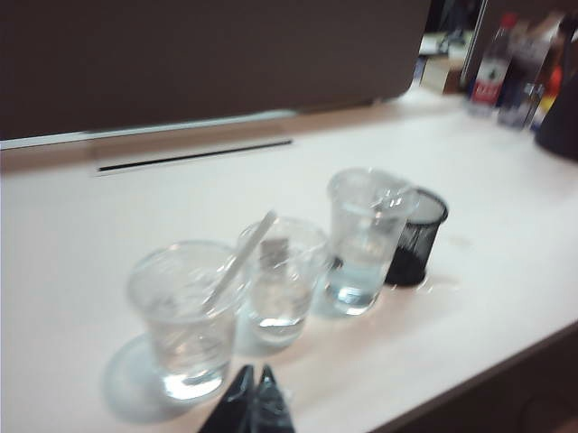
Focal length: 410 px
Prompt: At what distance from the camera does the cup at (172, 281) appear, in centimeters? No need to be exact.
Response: 32 centimeters.

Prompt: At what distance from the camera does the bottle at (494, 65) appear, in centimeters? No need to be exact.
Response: 99 centimeters.

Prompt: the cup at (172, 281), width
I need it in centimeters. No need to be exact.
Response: 7 centimeters.

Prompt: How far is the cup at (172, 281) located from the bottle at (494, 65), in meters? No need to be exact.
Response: 0.98 meters.

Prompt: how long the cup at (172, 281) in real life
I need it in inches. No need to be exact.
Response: 5 inches.

